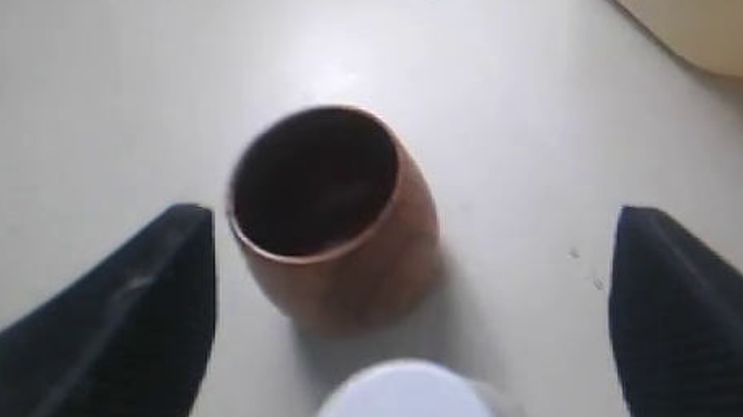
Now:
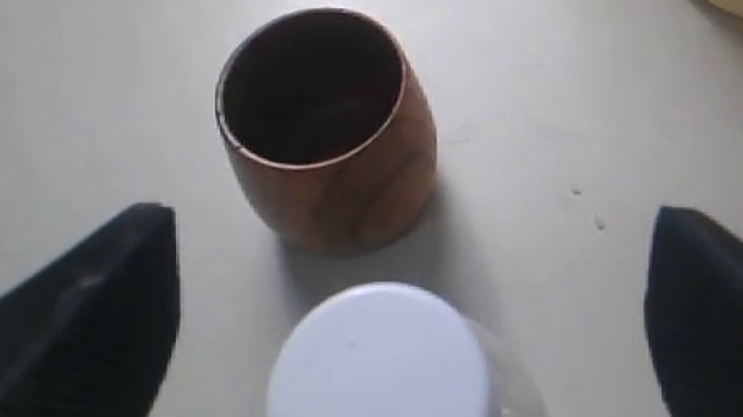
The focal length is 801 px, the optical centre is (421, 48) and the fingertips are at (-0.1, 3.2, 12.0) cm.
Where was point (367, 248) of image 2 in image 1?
[375, 326]
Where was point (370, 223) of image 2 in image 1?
[378, 304]
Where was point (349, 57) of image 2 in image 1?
[348, 152]
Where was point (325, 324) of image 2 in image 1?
[349, 407]
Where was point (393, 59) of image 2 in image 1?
[389, 149]
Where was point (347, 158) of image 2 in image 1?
[352, 248]
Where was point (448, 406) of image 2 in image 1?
out of view
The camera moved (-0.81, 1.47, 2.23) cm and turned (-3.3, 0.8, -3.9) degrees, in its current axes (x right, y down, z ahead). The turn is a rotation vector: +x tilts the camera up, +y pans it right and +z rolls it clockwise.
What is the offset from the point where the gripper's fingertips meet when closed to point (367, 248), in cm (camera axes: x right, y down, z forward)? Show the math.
Same point in image 1: (375, 326)
Lens distortion: small
With the camera's turn undone = (375, 326) rotated by (3.3, -0.8, 3.9) degrees = (348, 272)
Disparity in y = 272 - 248 = 24 px
Pixels from centre = 272 - 48 = 224 px
Depth = (focal length * move down - pixels from centre * move ahead) / disparity = (801 * 1.47 - 224 * 2.23) / 24 = (1177.47 - 499.52) / 24 = 677.95 / 24 = 28.2 cm
Right of the camera = (x - centre x) * depth / focal length = (367 - 421) * 28.2 / 801 = -1.9 cm
Down from the camera = (y - centre y) * depth / focal length = (248 - 48) * 28.2 / 801 = 7.0 cm
Offset = (right, down, depth) - fingertips = (-1.9, 7.0, 28.2) - (-0.1, 3.2, 12.0) = (-1.8, 3.8, 16.2) cm
If I closed now, would that point be between the fingertips? no
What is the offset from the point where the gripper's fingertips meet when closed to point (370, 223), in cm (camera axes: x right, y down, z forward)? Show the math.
Same point in image 1: (378, 304)
Lens distortion: small
With the camera's turn undone = (378, 304) rotated by (3.3, -0.8, 3.9) degrees = (352, 250)
Disparity in y = 250 - 223 = 27 px
Pixels from centre = 250 - 48 = 202 px
Depth = (focal length * move down - pixels from centre * move ahead) / disparity = (801 * 1.47 - 202 * 2.23) / 27 = (1177.47 - 450.46) / 27 = 727.01 / 27 = 26.9 cm
Right of the camera = (x - centre x) * depth / focal length = (370 - 421) * 26.9 / 801 = -1.7 cm
Down from the camera = (y - centre y) * depth / focal length = (223 - 48) * 26.9 / 801 = 5.9 cm
Offset = (right, down, depth) - fingertips = (-1.7, 5.9, 26.9) - (-0.1, 3.2, 12.0) = (-1.6, 2.7, 14.9) cm
If I closed now, would that point be between the fingertips? no
